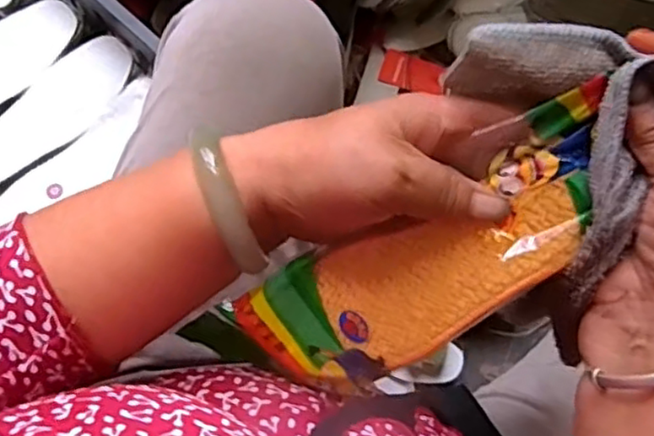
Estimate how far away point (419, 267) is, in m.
0.294
